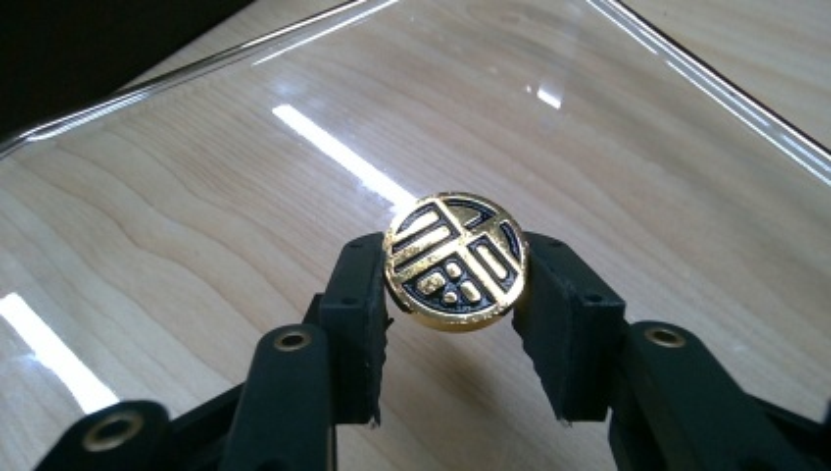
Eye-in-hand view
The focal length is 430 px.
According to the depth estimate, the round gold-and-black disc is 9.0 centimeters from the camera.
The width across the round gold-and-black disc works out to 3.0 centimeters.
